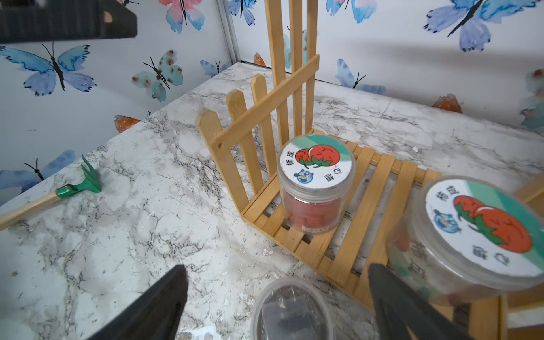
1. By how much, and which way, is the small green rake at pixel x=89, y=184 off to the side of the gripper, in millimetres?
left by 337
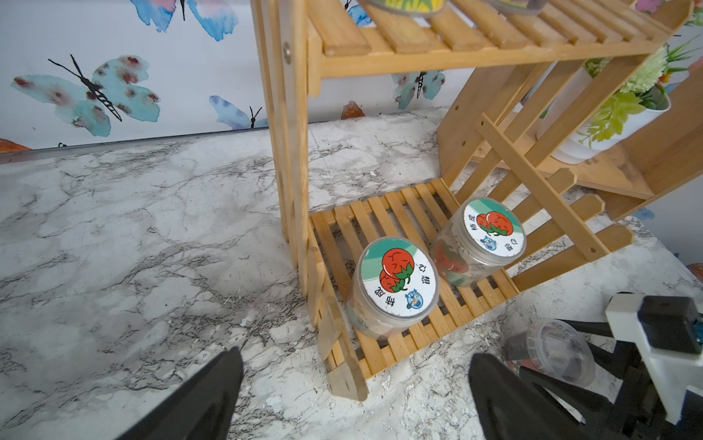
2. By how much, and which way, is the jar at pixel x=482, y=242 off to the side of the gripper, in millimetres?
right by 141
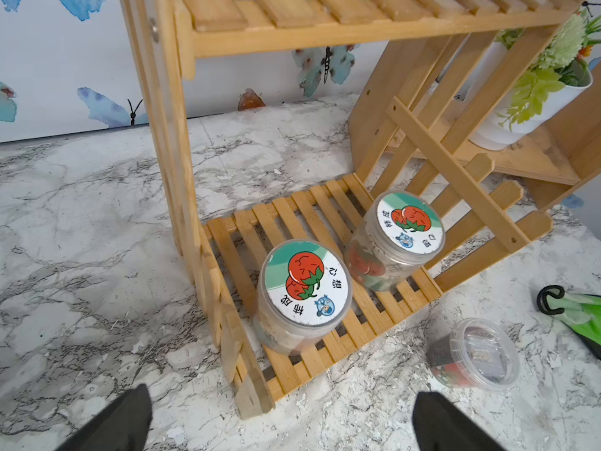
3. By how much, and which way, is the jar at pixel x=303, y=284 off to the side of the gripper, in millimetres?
right by 20
